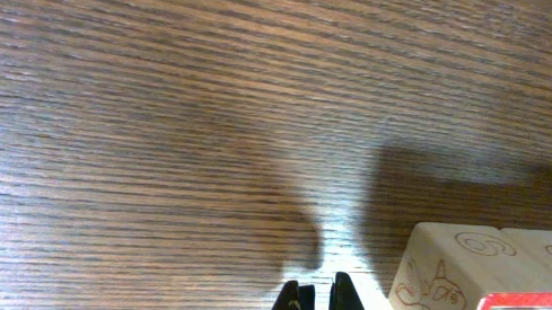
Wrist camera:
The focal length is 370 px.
| point (12, 184) camera distance | 8 centimetres |
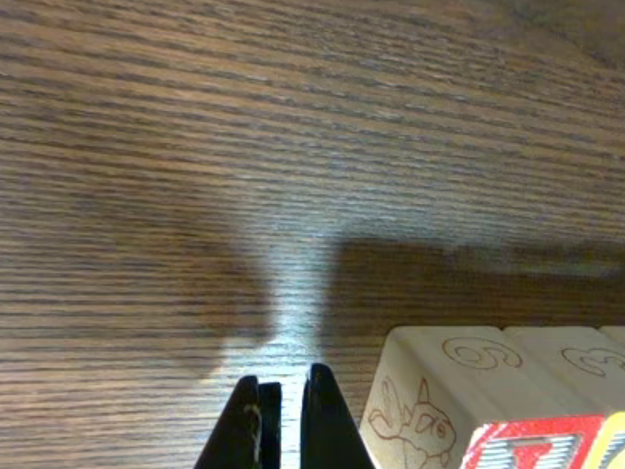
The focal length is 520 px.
| point (216, 130) camera distance | 9 centimetres |
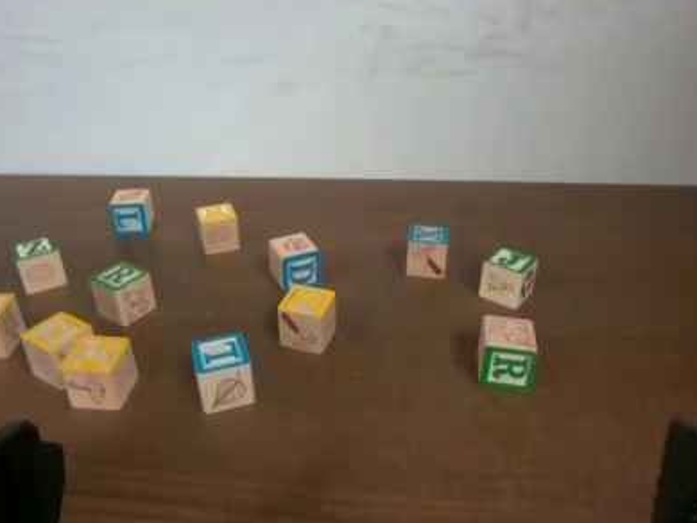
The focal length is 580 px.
| point (113, 31) camera distance | 56 centimetres |
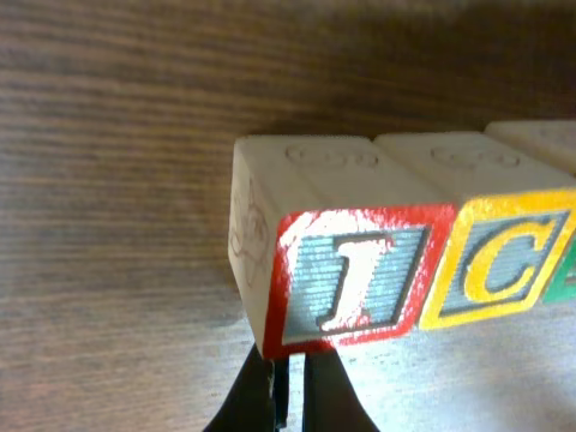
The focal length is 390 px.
| point (255, 258) camera distance | 7 centimetres |
